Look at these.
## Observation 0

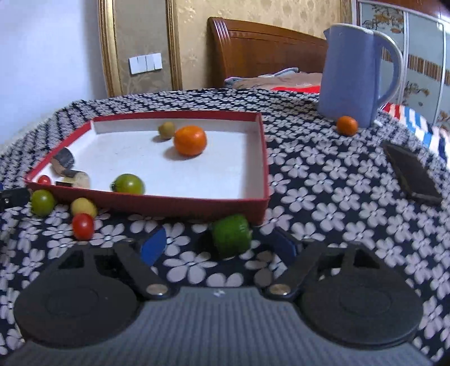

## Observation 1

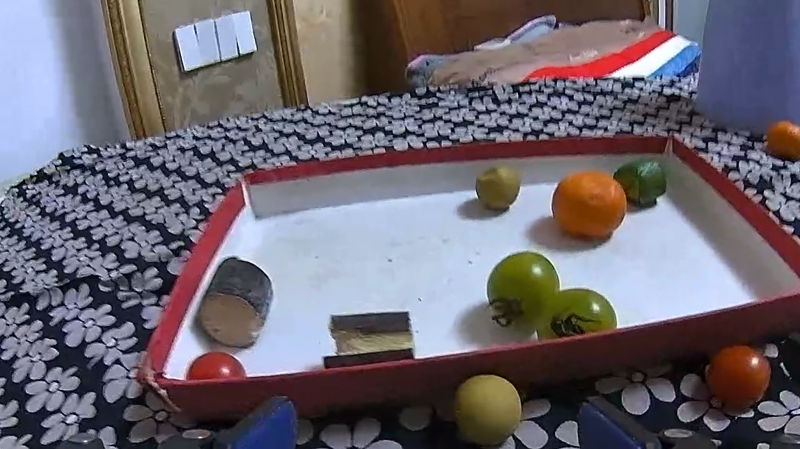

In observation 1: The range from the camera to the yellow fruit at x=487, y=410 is 183 mm.
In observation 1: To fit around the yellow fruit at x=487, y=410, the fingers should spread 26 mm.
